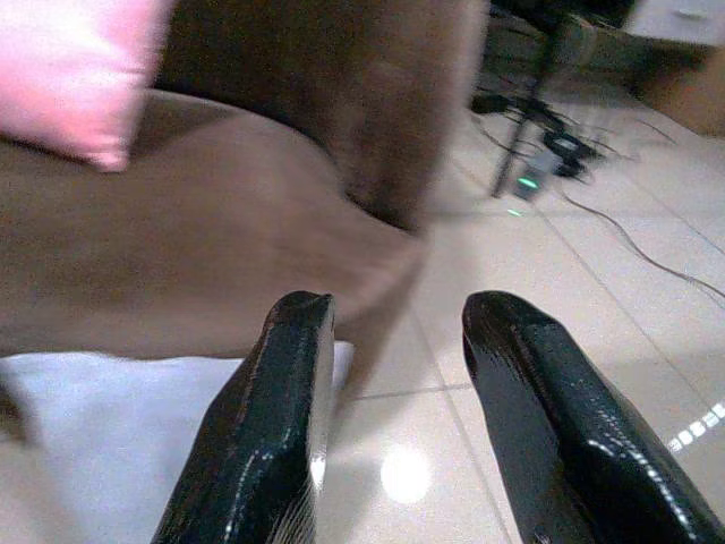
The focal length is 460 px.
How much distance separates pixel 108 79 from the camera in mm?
500

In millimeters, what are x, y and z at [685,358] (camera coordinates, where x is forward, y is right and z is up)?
(1022, 730, -205)

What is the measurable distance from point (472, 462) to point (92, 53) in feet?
2.586

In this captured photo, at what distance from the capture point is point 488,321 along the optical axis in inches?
3.36

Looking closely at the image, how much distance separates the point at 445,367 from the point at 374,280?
0.437 meters

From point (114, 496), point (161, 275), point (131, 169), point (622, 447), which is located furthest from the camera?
point (131, 169)

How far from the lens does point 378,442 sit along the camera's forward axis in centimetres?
76.6

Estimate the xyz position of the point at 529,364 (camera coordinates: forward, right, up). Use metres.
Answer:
(0.069, 0.025, -0.015)

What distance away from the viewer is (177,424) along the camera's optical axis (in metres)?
0.371

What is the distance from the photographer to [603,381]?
64 mm

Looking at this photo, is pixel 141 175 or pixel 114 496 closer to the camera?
pixel 114 496

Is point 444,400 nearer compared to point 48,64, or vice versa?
point 48,64

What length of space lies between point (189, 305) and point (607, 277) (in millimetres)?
1121

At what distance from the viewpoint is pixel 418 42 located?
1.652 ft

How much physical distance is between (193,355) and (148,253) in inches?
4.61

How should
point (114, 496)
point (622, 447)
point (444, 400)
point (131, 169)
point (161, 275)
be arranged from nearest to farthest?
point (622, 447)
point (114, 496)
point (161, 275)
point (131, 169)
point (444, 400)

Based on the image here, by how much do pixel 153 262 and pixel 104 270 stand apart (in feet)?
0.142

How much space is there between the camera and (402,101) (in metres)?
0.511

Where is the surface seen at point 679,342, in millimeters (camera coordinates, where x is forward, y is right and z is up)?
(1058, 740, -175)

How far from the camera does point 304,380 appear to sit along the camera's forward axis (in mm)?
66

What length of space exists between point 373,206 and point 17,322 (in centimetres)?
39.6

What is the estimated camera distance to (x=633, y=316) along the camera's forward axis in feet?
3.616
